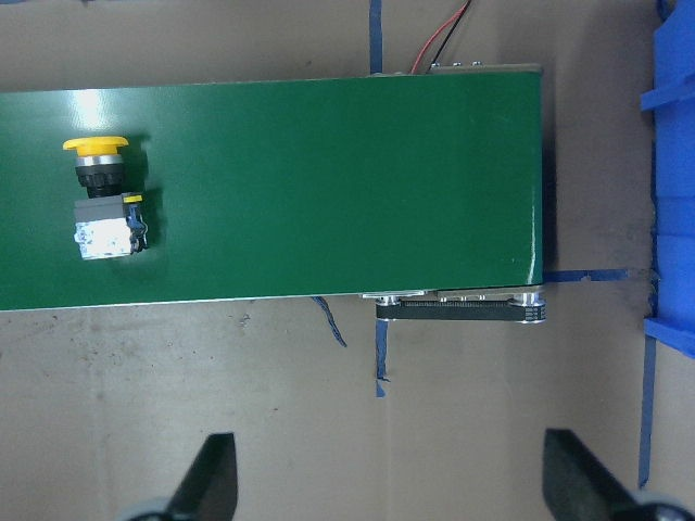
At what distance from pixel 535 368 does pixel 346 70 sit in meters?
0.30

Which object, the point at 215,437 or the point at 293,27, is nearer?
the point at 215,437

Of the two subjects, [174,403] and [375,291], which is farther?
[174,403]

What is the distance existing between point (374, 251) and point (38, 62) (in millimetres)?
316

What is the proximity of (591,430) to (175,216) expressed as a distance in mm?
397

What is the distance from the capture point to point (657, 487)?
0.46 metres

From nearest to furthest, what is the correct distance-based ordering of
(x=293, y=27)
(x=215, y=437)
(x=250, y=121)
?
(x=215, y=437) < (x=250, y=121) < (x=293, y=27)

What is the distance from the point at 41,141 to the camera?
0.35 meters

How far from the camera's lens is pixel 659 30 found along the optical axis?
407 millimetres

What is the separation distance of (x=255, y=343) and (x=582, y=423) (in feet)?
0.98

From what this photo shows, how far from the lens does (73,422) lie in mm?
439

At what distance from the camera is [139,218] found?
1.135ft

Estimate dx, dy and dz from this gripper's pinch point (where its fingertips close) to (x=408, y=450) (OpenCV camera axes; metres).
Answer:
(0.041, 0.112, 0.289)

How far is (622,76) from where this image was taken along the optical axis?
422 mm

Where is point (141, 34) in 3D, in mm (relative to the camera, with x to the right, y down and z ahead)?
(-169, -184, 409)

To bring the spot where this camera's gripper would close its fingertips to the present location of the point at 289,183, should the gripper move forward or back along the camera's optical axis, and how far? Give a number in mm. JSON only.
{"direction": "forward", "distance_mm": 195}

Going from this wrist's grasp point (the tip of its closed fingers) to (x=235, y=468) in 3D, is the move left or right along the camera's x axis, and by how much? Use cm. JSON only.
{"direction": "left", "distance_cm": 4.5}

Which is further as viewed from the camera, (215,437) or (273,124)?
(273,124)

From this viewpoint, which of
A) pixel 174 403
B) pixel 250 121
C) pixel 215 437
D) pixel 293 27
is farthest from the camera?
pixel 174 403

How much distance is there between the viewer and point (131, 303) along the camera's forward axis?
359mm

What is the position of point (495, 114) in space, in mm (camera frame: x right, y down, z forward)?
(102, -103, 355)

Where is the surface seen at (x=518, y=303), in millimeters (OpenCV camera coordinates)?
(123, 31, 368)

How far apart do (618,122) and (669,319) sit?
0.563ft

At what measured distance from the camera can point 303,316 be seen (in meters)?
0.43

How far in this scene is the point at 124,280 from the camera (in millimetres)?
359

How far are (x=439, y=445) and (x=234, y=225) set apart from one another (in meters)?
0.27

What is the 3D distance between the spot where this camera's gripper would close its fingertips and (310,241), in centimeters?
21.5
